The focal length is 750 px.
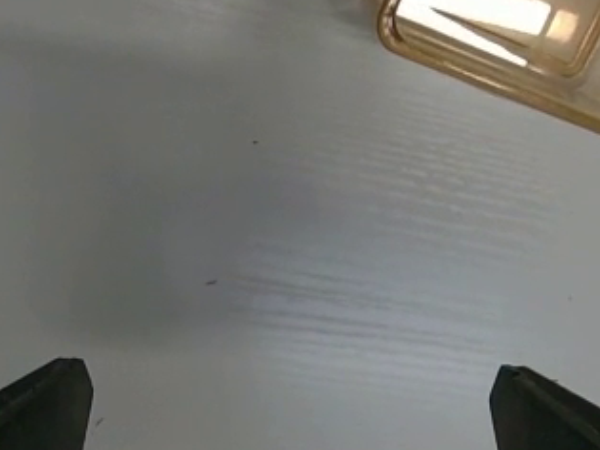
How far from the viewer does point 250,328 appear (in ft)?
0.821

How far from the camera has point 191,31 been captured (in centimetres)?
21.8

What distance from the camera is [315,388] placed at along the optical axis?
0.259 metres

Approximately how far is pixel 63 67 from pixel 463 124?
119 millimetres

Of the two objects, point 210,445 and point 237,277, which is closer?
point 237,277

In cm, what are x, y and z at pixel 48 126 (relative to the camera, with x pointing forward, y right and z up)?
(22.5, -7.5, 2.9)

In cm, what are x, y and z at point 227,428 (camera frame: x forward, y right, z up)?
(26.3, -2.6, -7.2)

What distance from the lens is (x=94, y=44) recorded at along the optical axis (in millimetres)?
218

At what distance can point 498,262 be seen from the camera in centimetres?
24.5

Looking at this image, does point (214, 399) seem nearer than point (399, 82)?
No

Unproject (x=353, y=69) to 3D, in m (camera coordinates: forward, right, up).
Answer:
(0.223, 0.016, 0.045)

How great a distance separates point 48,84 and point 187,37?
43 mm

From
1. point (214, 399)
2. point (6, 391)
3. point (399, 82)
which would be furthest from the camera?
point (214, 399)

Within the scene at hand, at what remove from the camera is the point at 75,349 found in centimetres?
25.1

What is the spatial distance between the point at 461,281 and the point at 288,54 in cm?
9.2

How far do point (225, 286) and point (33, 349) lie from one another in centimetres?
6.9

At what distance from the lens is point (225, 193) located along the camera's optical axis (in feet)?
0.768

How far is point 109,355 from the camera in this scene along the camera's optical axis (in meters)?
0.252

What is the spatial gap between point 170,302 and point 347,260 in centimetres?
6.0

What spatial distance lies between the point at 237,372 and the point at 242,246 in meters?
0.047

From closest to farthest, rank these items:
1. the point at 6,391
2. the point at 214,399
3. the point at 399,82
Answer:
the point at 6,391 < the point at 399,82 < the point at 214,399

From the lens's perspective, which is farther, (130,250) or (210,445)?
(210,445)

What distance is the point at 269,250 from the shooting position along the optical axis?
241mm
